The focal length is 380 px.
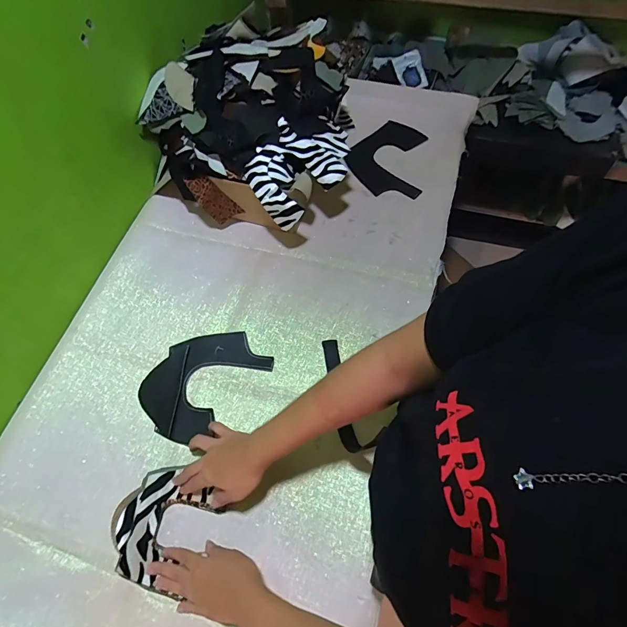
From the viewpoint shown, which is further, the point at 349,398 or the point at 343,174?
the point at 343,174

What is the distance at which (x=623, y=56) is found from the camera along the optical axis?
3.142ft

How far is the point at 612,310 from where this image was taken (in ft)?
0.597

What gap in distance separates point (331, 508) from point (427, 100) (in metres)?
0.816

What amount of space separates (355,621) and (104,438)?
0.433m

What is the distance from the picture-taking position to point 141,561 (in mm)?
491

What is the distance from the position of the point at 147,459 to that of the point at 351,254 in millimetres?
479

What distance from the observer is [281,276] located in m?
0.688

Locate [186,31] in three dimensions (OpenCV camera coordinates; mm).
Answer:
(-251, -555, 739)

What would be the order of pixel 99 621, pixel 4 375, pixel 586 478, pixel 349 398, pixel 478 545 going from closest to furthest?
pixel 586 478, pixel 478 545, pixel 349 398, pixel 99 621, pixel 4 375

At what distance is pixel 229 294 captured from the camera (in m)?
0.676

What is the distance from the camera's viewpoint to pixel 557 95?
93.9 centimetres

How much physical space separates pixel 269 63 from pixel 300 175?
18.1cm

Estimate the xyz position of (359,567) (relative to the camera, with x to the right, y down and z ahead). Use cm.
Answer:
(6.0, 32.9, 48.7)

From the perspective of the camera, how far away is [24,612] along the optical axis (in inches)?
19.00

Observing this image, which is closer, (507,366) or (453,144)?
(507,366)

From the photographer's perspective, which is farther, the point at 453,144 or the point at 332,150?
the point at 453,144

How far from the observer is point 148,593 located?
48.7 centimetres

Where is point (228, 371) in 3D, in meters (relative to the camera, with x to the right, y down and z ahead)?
(-0.138, 0.093, 0.609)

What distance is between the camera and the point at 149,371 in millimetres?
617

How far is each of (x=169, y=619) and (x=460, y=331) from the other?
1.663 feet

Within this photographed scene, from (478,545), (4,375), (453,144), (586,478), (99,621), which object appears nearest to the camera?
(586,478)

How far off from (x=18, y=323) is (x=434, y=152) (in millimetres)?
803
